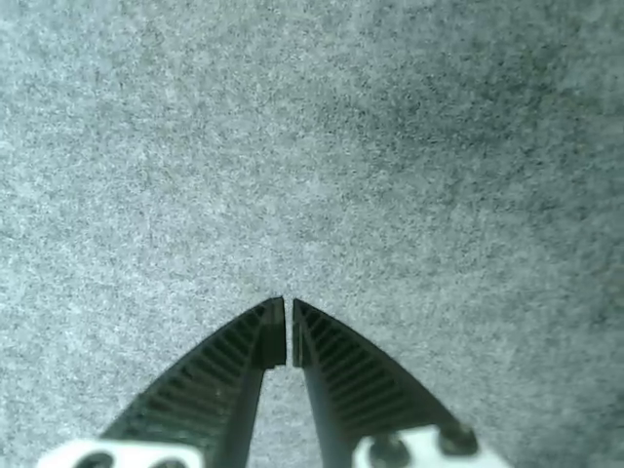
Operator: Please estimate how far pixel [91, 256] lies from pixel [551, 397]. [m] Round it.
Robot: ~0.25 m
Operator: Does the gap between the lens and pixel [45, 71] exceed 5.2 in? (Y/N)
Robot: Y
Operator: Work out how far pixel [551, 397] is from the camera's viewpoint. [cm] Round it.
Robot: ~23 cm
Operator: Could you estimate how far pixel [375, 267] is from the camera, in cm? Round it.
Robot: ~22 cm
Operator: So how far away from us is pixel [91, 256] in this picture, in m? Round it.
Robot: ~0.23 m
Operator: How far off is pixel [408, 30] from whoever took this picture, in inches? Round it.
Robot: ~7 in
